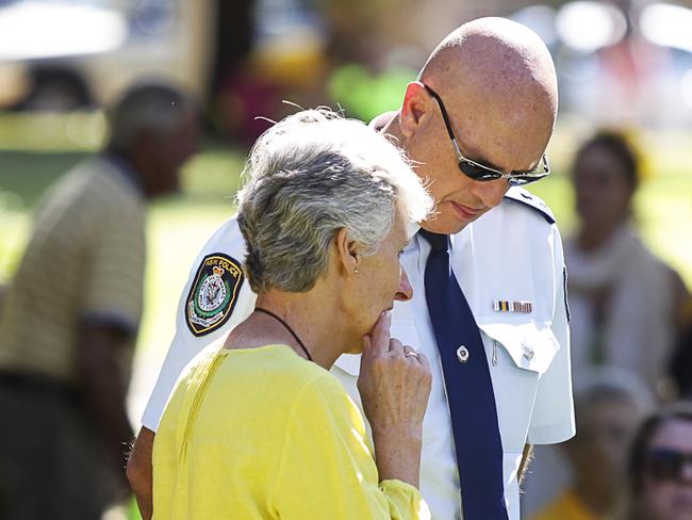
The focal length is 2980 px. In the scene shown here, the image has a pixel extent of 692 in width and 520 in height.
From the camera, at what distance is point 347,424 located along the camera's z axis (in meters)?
5.14

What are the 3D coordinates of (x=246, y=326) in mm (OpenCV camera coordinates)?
(-181, 121, 5418)

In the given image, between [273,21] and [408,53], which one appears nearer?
[408,53]

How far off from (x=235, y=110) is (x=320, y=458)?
112 feet

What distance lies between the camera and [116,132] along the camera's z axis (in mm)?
11383

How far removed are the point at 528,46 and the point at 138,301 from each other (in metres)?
4.44

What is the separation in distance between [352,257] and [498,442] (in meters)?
1.10

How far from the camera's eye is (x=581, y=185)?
13578 mm

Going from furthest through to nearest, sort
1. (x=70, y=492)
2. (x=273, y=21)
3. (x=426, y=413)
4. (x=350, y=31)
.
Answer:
1. (x=273, y=21)
2. (x=350, y=31)
3. (x=70, y=492)
4. (x=426, y=413)

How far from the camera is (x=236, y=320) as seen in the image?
20.0ft

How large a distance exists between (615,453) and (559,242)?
4.45m

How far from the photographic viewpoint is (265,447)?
5.04m

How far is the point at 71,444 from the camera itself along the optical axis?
11.0m

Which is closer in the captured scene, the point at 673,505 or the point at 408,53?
the point at 673,505

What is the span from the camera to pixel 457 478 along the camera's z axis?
245 inches

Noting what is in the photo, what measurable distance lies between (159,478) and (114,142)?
596cm

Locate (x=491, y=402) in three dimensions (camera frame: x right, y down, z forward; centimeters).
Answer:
(31, 30, 637)

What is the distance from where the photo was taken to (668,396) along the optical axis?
1304 centimetres

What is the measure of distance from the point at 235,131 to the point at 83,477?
28311 millimetres

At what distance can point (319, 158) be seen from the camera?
5324 mm

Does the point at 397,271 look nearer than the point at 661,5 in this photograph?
Yes

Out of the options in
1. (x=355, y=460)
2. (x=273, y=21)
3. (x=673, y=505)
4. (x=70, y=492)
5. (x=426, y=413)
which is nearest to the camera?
(x=355, y=460)

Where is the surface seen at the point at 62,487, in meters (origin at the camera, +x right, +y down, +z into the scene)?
(-1.06, 0.85, 11.10)
